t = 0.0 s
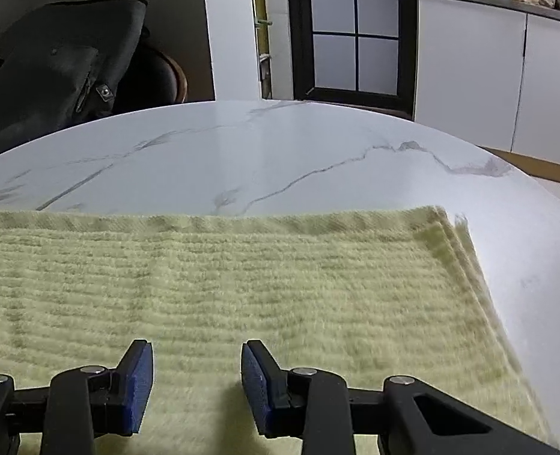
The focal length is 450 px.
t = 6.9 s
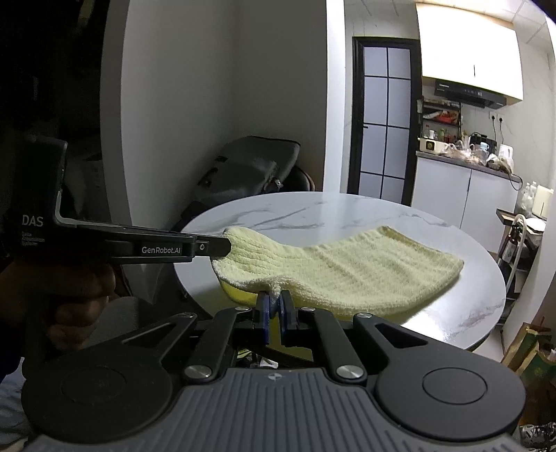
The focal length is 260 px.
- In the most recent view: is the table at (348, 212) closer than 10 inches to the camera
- no
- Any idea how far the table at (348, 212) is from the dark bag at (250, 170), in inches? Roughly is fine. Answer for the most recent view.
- 21 inches
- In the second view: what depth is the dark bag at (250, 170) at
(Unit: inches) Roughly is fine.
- 38 inches
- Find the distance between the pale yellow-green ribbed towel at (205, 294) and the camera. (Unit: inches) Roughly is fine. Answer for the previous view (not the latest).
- 8 inches
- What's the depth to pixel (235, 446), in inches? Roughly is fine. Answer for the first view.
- 5 inches
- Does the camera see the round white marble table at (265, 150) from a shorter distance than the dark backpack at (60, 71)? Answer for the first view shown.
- yes
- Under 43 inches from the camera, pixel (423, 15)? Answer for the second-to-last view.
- no
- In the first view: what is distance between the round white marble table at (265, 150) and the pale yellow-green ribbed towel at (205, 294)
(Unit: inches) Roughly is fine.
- 7 inches
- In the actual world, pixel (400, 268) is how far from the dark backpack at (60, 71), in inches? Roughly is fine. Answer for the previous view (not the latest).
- 27 inches
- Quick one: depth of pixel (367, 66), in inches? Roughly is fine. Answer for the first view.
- 95 inches
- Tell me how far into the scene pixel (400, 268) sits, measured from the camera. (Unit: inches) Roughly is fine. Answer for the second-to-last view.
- 9 inches
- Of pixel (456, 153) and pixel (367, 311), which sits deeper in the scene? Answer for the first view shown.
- pixel (456, 153)
